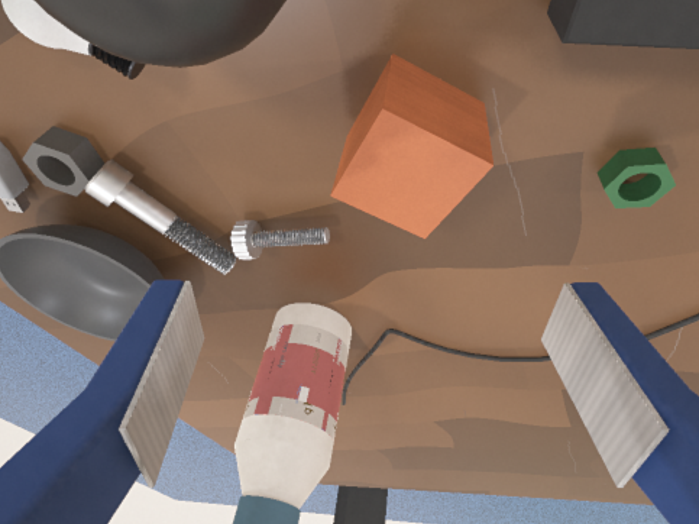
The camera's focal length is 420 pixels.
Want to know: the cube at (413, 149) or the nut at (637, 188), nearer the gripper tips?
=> cube
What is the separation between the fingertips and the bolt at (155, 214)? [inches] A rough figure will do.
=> 5
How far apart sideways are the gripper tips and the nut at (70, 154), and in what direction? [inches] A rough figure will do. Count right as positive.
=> -5
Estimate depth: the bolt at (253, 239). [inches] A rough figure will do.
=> 8
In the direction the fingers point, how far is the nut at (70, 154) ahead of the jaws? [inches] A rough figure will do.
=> 4
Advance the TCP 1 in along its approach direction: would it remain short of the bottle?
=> Yes.
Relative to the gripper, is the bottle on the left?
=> Yes.
